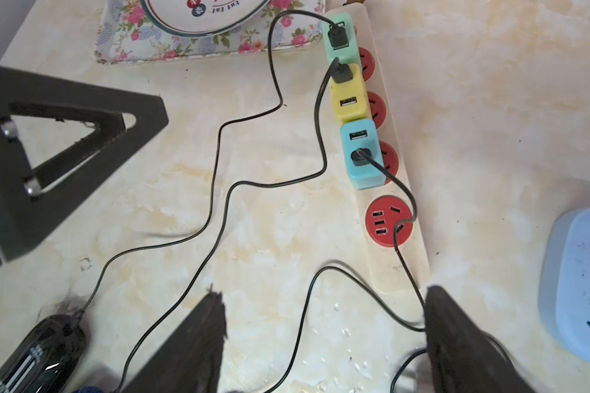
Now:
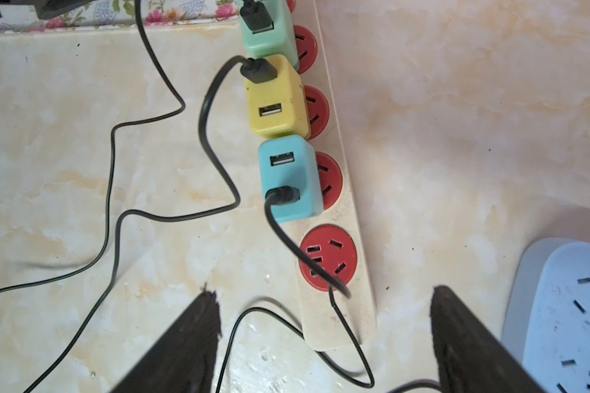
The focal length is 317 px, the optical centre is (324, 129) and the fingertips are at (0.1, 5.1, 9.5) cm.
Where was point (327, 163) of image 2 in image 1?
[387, 149]
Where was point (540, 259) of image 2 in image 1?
[566, 222]
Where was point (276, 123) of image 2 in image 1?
[352, 110]
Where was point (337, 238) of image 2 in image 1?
[396, 205]
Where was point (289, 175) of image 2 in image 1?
[365, 144]
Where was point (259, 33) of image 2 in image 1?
[339, 48]
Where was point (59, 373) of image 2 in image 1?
[172, 319]
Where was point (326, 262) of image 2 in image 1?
[388, 224]
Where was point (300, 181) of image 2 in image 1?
[373, 149]
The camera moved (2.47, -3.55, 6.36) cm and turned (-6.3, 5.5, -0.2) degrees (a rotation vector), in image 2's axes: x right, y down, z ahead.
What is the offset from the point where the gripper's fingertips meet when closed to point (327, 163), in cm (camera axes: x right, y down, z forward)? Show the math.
Same point in image 1: (387, 149)
Lens distortion: small
With the camera's turn undone = (387, 149) rotated by (6.3, -5.5, 0.2) degrees = (356, 114)
Disparity in y = 114 - 163 = -49 px
Pixels from centre = 114 - 129 = -15 px
Depth = (focal length × move down - pixels from centre × move ahead) / disparity = (317 × (-3.55) - (-15) × 6.36) / (-49) = (-1125.35 - (-95.4)) / (-49) = -1029.95 / (-49) = 21.0 cm
Right of the camera ≈ 0.2 cm
Down from the camera ≈ 2.1 cm
From the fingertips = (right, down, depth) - fingertips = (0.2, 2.1, 21.0) - (0.1, 5.1, 9.5) = (0.1, -3.0, 11.5) cm
Is that point where the fingertips would close? no
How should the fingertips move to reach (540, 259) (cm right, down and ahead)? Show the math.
Same point in image 1: (566, 222)
Lens distortion: small
With the camera's turn undone = (566, 222) rotated by (6.3, -5.5, 0.2) degrees = (516, 181)
Disparity in y = 181 - 259 = -78 px
Pixels from centre = 181 - 129 = 52 px
Depth = (focal length × move down - pixels from centre × move ahead) / disparity = (317 × (-3.55) - 52 × 6.36) / (-78) = (-1125.35 - 330.72) / (-78) = -1456.07 / (-78) = 18.7 cm
Right of the camera ≈ 12.8 cm
Down from the camera ≈ 7.2 cm
From the fingertips = (right, down, depth) - fingertips = (12.8, 7.2, 18.7) - (0.1, 5.1, 9.5) = (12.7, 2.1, 9.2) cm
Is that point where the fingertips would close? no
